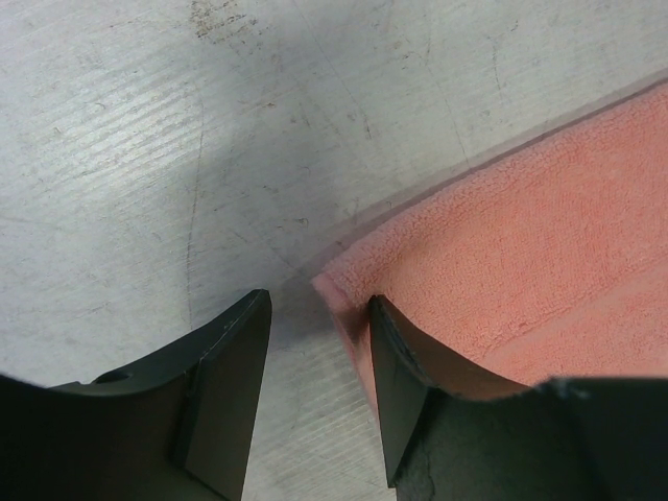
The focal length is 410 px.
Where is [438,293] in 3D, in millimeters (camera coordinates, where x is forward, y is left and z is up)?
(165, -43, -15)

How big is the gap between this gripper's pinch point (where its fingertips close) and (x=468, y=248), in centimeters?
6.3

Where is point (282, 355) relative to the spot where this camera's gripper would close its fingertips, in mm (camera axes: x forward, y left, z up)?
(14, 15, -23)

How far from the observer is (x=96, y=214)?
0.131m

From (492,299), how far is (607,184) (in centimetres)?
6.5

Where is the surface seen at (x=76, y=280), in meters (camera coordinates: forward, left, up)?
(0.137, 0.086, -0.008)

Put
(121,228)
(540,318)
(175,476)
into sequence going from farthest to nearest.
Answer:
(540,318) > (121,228) > (175,476)

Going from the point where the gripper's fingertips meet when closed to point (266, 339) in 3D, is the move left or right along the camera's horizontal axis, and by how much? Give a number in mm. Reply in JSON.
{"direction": "left", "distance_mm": 19}

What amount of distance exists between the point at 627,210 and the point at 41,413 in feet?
0.660

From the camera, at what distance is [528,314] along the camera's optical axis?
0.175 meters

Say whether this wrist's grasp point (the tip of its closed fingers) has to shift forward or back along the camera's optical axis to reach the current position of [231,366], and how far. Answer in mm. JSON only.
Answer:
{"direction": "back", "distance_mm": 50}

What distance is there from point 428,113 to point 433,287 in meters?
0.066

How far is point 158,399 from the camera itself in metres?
0.060

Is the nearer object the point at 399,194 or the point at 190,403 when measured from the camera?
the point at 190,403

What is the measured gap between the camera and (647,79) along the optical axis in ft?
0.501

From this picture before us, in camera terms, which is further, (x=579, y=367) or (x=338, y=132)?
(x=579, y=367)

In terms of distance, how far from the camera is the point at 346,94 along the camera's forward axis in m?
0.134

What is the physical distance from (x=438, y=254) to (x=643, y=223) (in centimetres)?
9.2

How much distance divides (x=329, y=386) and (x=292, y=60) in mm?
125

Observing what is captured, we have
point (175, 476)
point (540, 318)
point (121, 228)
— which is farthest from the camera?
point (540, 318)

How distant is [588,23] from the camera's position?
141mm

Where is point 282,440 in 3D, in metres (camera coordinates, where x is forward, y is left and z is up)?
(0.178, 0.022, -0.081)

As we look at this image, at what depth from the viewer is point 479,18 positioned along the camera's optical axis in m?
0.134

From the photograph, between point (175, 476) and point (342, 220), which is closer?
point (175, 476)

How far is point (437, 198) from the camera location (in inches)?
5.95

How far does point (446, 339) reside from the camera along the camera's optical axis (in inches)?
6.80
